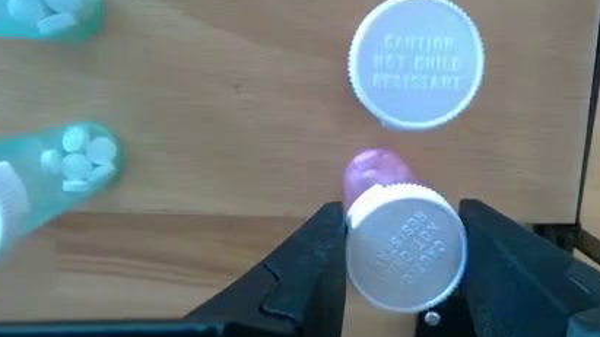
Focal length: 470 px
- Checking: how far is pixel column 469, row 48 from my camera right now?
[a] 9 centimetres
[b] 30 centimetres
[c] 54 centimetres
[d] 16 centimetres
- a
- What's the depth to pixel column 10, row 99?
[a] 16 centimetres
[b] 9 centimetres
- a
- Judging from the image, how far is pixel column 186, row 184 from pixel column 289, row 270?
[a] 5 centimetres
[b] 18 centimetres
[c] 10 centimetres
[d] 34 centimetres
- c
